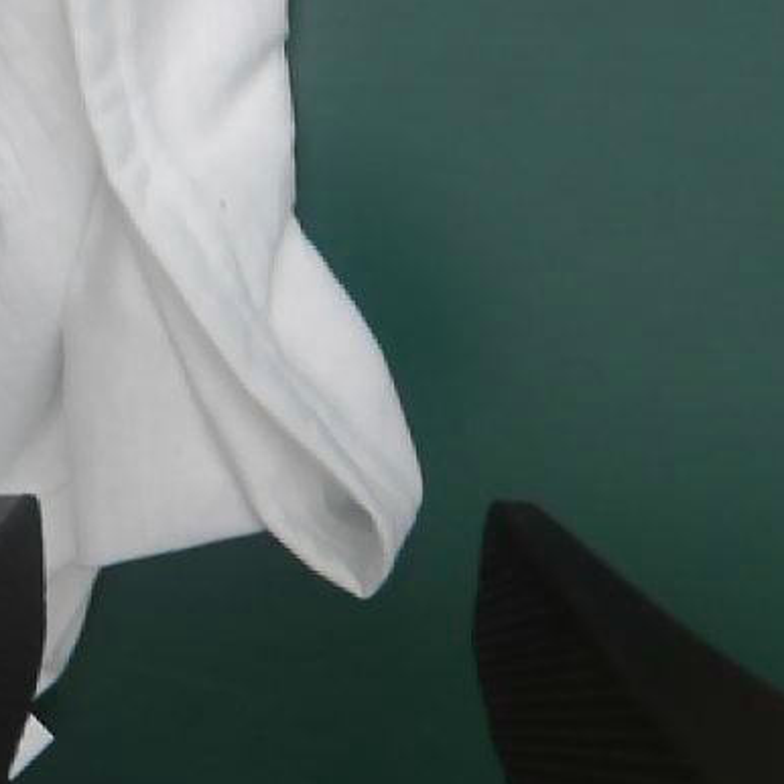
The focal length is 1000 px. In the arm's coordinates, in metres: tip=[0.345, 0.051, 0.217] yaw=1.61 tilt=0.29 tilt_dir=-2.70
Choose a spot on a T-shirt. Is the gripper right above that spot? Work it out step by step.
T-shirt: at (313, 455)
Going straight down, the gripper lands at: (308, 400)
Error right in the image ~ 0.001 m
Error up in the image ~ -0.014 m
Image right, in the arm's axes = (cos(yaw), sin(yaw)) = (cos(1.61), sin(1.61)) = (-0.039, 0.999)
Image up, in the arm's axes = (-sin(yaw), cos(yaw)) = (-0.999, -0.039)
Move = error right * image right + error up * image up = 0.001 * (-0.039, 0.999) + (-0.014) * (-0.999, -0.039) = (0.014, 0.002) m
Goal = tip + move = (0.345, 0.051) + (0.014, 0.002) = (0.359, 0.053) m
Distance to move = sqrt(0.014**2 + 0.002**2) = 0.014 m
Lined up (within 0.02 m)? 0.014 < 0.02, so yes
